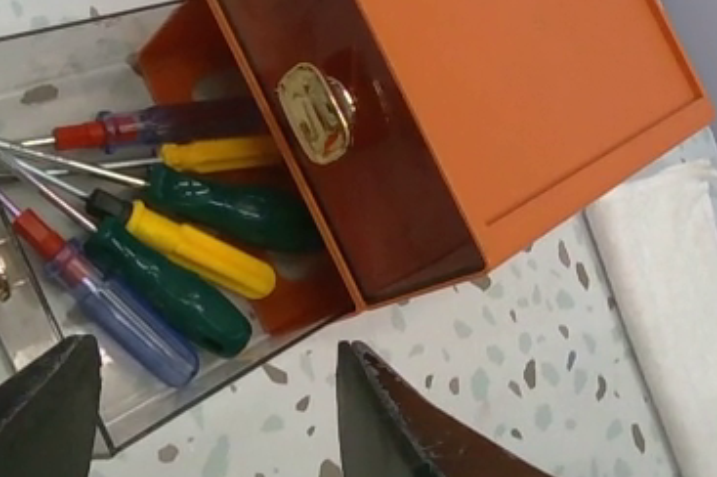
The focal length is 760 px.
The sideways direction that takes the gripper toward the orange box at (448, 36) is right.
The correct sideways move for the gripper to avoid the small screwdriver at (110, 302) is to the right.
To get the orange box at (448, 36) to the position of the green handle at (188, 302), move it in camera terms 0.107m to the left, 0.109m down and 0.036m forward.
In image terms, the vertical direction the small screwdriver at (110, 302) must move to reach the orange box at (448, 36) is up.
